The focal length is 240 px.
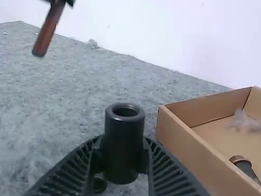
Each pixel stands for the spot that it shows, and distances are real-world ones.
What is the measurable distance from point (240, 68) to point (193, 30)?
10.9 centimetres

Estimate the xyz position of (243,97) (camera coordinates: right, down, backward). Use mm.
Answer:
(161, -1, -345)

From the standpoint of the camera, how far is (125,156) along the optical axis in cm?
11.5

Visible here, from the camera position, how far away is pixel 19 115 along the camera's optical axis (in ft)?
0.999

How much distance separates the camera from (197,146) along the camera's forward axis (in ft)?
0.714

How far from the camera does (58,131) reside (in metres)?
0.285

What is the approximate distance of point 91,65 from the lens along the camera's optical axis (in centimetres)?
46.6

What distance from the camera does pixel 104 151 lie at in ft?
0.385

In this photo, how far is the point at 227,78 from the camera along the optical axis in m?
0.455

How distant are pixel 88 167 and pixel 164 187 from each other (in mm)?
32

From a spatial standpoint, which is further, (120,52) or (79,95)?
(120,52)

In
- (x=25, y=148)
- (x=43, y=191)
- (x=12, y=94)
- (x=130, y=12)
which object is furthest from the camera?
(x=130, y=12)

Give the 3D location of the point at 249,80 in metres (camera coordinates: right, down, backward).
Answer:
(0.214, -0.031, -0.436)

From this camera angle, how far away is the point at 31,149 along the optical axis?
0.252 m

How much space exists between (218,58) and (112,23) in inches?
9.56

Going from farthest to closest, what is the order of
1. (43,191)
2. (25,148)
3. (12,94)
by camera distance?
(12,94), (25,148), (43,191)

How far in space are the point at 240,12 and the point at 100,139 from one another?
1.244ft

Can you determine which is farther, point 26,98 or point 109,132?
point 26,98

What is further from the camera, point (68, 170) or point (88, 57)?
point (88, 57)

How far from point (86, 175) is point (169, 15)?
0.425 meters

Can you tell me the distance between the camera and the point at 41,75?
412 mm

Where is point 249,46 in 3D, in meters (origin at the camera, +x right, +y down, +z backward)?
(0.204, -0.088, -0.415)

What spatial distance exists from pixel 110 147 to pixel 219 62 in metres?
0.391
